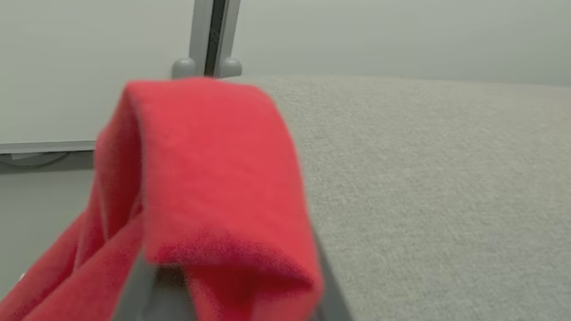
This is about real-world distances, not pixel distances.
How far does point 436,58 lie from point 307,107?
55.6 cm

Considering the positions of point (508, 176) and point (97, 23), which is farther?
point (97, 23)

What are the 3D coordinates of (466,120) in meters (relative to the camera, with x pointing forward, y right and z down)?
(0.450, 0.167, -0.038)

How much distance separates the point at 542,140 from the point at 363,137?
0.552ft

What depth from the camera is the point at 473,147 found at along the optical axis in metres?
0.408

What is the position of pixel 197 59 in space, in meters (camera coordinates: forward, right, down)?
(0.740, -0.145, -0.166)

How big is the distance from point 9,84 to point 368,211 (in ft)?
1.959

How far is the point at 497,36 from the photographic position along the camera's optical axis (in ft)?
2.986

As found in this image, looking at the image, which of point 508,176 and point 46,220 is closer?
point 508,176

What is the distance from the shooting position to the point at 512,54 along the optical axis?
37.48 inches

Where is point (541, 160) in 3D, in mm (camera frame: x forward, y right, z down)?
(407, 211, -1)

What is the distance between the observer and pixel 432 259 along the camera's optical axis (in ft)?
0.967

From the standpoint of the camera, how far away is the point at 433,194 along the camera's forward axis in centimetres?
34.6

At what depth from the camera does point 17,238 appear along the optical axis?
2.222 feet

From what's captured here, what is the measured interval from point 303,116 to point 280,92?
1.80 inches

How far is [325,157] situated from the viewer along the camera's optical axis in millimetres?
368

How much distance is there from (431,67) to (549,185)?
22.49 inches

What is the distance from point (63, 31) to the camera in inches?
25.01

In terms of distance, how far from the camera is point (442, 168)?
374 millimetres

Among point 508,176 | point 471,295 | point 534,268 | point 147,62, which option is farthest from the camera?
point 147,62

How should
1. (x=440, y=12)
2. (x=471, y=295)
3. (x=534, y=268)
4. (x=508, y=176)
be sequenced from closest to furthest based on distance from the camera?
(x=471, y=295) < (x=534, y=268) < (x=508, y=176) < (x=440, y=12)

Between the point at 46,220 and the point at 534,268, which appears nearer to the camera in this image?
the point at 534,268

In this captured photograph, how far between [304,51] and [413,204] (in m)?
0.515
